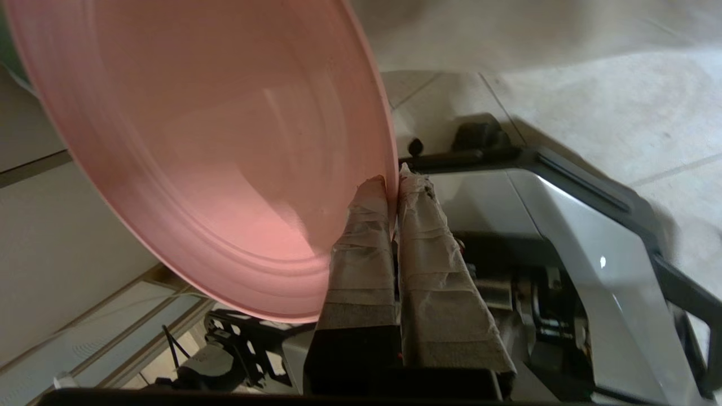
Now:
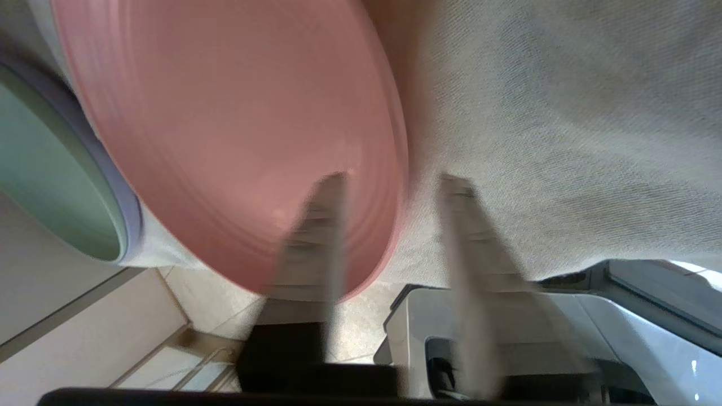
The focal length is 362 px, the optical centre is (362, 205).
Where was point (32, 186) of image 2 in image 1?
out of view
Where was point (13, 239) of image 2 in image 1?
out of view
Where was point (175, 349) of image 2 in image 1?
[152, 283]
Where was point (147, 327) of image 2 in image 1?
[124, 261]
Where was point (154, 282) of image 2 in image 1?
hidden
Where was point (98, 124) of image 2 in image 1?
out of view
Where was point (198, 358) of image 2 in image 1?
[174, 290]
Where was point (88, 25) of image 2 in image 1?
out of view
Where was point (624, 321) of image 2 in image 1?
[546, 195]
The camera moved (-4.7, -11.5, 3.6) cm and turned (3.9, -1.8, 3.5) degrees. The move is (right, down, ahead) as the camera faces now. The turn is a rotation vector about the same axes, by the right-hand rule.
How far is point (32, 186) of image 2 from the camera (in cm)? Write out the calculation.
Same point in image 1: out of view, so can't triangulate
Estimated depth ~ 34.0 cm
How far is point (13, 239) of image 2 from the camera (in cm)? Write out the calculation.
Same point in image 1: out of view, so can't triangulate
Estimated depth ~ 38.2 cm
